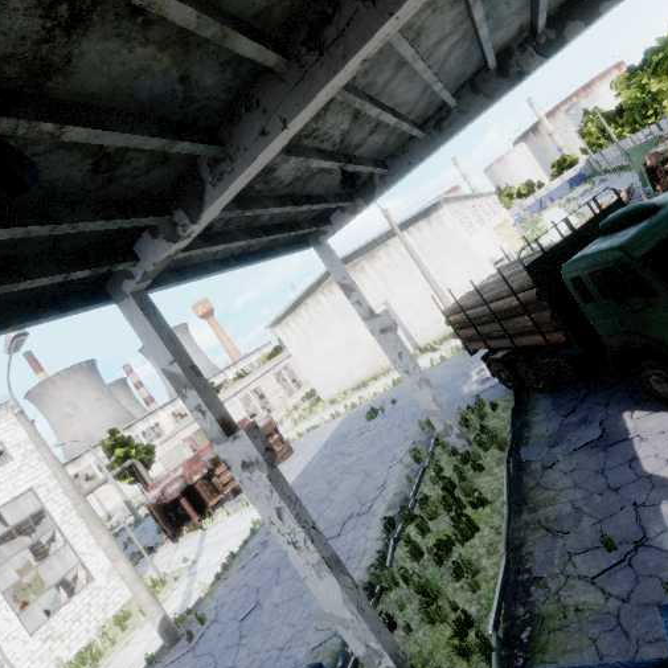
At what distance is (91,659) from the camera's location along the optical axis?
619 inches

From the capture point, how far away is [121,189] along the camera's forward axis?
5.05 meters

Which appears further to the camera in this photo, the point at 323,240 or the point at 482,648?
the point at 323,240

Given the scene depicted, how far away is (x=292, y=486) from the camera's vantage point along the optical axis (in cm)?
2071

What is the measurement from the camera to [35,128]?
3243 millimetres

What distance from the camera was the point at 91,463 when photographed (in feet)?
203

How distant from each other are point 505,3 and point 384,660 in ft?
37.1

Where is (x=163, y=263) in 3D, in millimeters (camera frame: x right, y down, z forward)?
(-2556, -1072, 6381)

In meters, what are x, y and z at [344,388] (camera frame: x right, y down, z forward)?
(0.87, 4.19, 33.75)

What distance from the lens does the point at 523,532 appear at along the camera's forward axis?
8320mm

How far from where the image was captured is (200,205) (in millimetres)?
5579

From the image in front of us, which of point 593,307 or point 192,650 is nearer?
point 593,307

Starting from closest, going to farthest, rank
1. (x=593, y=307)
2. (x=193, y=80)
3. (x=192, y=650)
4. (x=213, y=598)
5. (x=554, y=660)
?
(x=193, y=80)
(x=554, y=660)
(x=593, y=307)
(x=192, y=650)
(x=213, y=598)

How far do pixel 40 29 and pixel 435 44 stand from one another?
21.1 feet

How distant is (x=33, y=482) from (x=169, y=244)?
66.1ft

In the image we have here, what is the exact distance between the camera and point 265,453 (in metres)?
6.60

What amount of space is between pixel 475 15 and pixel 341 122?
2659 millimetres

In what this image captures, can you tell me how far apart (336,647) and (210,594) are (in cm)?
820

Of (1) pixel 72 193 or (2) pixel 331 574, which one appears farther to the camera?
(2) pixel 331 574

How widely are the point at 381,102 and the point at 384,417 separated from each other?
1624cm

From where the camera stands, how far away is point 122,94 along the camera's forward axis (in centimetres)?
385

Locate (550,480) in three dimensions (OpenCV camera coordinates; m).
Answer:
(4.66, 3.12, 9.13)

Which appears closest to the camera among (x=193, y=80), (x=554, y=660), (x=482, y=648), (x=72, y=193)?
(x=193, y=80)
